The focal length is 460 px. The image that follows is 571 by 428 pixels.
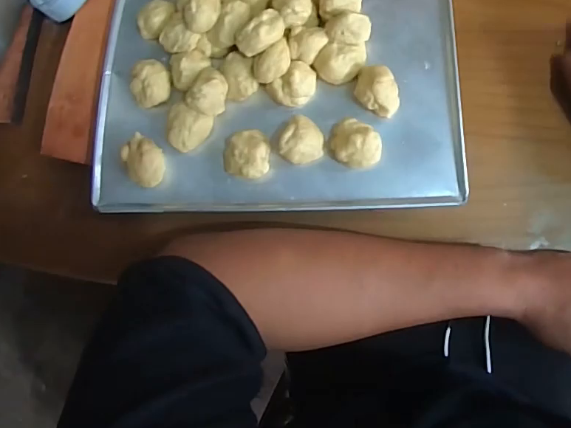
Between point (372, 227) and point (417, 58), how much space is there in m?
0.148

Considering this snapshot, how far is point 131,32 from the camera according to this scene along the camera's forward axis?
0.394 metres

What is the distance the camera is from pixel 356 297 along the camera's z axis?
0.303 m

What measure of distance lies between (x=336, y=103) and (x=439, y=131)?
0.287ft

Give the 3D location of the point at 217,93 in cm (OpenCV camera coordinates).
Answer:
(-5.8, -9.1, 35.4)

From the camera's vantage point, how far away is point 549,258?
315 mm

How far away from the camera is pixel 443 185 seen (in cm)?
34.6

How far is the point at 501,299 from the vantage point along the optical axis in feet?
0.989

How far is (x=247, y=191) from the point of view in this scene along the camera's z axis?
36.8 centimetres

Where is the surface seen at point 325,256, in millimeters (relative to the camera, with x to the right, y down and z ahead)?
(27, 29, 314)

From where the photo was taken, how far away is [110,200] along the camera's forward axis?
38.4cm

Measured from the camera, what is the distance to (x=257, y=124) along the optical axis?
0.377 meters

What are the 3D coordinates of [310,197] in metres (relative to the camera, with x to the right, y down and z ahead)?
(0.020, -0.013, 0.362)

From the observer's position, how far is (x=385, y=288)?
0.996 ft
